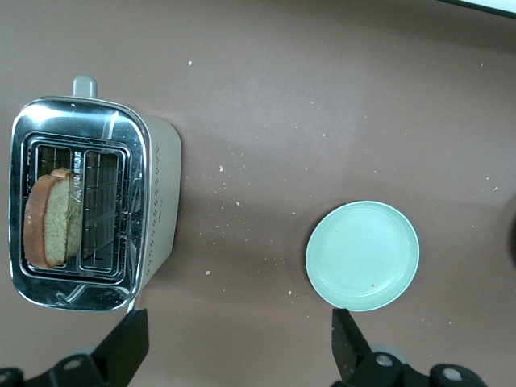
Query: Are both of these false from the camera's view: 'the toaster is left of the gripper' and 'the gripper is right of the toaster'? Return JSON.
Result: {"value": "no"}
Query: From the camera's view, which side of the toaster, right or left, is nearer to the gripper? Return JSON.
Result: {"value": "right"}
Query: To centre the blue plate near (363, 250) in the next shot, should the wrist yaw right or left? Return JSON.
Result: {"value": "right"}
